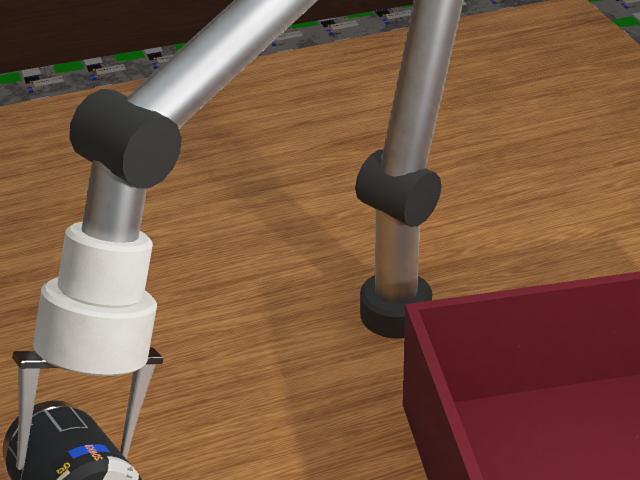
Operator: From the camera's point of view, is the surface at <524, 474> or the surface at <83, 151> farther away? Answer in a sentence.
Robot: Between the surface at <524, 474> and the surface at <83, 151>, the one that lies farther from the camera is the surface at <524, 474>.
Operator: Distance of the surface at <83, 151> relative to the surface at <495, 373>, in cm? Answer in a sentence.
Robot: Taking depth into account, the surface at <495, 373> and the surface at <83, 151> are 44.0 cm apart.
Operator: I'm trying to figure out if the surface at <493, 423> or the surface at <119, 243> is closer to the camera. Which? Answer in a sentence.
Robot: Checking the surface at <493, 423> against the surface at <119, 243>, the one with less depth is the surface at <119, 243>.
